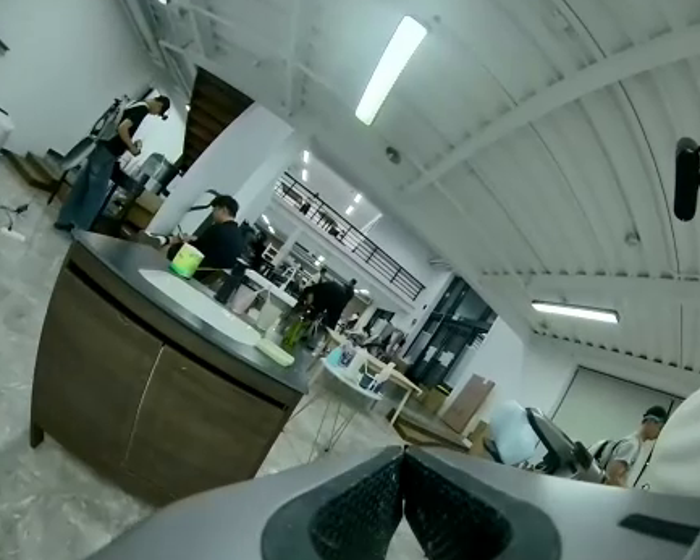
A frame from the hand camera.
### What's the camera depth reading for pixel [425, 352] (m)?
4.66

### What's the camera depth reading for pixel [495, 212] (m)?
2.41

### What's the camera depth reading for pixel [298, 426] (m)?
1.85

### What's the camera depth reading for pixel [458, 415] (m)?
3.93

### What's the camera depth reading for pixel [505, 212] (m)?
2.30

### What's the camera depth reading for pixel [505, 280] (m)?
3.19

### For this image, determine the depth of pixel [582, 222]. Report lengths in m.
1.58

